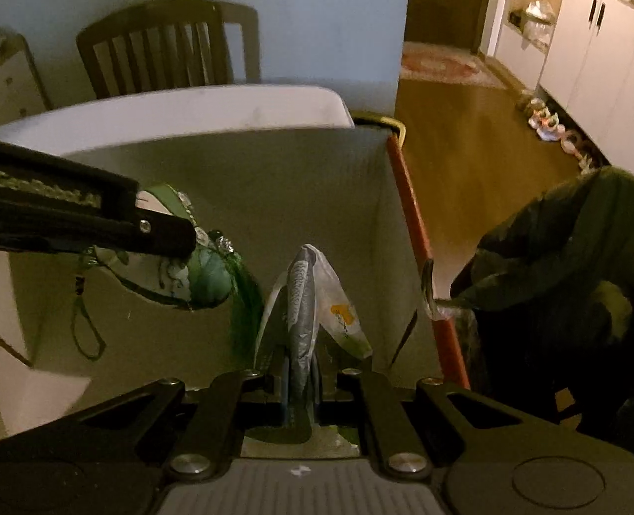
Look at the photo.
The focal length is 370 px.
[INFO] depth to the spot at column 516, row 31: 1.86 meters
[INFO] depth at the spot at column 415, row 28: 2.21 meters
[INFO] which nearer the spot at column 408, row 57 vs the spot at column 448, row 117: the spot at column 448, row 117
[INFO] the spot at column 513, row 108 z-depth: 1.90 meters
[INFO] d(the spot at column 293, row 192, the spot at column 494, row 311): 0.45 meters
